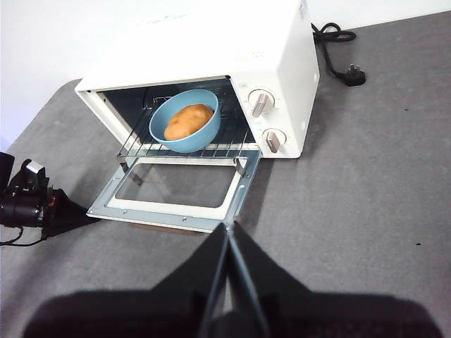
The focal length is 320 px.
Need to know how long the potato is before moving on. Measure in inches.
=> About 3.3 in
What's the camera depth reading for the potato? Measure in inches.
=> About 19.5 in
